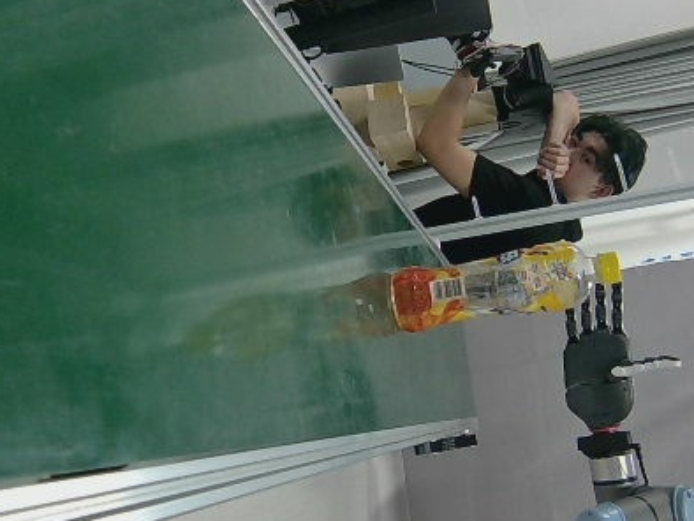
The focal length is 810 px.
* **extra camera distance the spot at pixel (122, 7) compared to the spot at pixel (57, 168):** 6.3 cm
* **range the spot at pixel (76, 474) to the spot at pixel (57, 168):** 8.6 cm
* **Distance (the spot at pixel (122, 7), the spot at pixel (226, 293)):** 12.2 cm
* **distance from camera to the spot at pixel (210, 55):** 38.6 cm
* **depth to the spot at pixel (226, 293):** 35.3 cm
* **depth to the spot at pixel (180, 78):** 34.3 cm
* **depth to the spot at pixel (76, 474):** 22.6 cm
